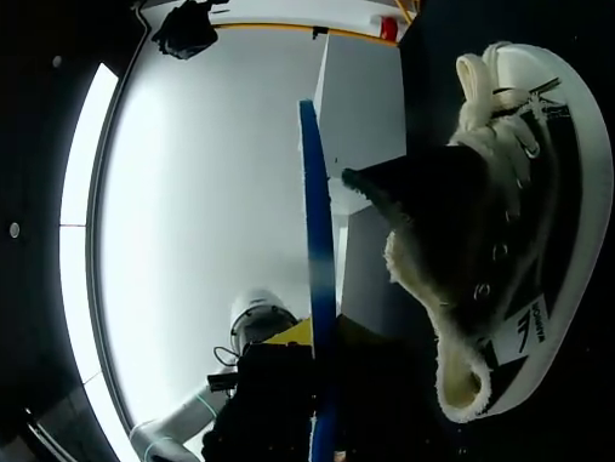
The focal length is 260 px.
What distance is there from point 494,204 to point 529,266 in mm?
36

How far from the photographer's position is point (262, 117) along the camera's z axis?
5.092 feet

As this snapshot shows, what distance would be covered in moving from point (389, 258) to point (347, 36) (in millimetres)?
431

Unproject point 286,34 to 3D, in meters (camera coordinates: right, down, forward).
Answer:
(-0.189, -1.468, 1.505)

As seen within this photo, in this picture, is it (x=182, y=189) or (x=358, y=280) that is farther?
(x=182, y=189)

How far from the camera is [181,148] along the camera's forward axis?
156.0 cm

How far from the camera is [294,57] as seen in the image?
59.94 inches

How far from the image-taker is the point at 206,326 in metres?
1.604

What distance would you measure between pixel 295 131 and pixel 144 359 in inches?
83.15

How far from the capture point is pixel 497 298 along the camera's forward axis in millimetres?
84

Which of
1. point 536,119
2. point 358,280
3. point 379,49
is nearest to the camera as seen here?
point 536,119

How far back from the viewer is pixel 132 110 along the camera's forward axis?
1567 mm

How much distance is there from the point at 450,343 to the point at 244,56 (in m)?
2.022

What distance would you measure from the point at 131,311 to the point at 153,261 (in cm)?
49.8

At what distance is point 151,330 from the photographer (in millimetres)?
1595

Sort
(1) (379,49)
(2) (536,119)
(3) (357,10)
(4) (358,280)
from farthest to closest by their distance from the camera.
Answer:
(3) (357,10) → (4) (358,280) → (1) (379,49) → (2) (536,119)

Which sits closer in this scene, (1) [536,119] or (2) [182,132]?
(1) [536,119]

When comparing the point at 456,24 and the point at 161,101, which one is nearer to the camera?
the point at 456,24

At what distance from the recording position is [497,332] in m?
0.087

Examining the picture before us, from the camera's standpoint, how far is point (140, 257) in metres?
1.585

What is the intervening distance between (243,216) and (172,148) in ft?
2.391

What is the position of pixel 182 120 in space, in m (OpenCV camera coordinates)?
(-0.905, -0.774, 1.551)

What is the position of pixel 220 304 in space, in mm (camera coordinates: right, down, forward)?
(-590, 493, 1600)
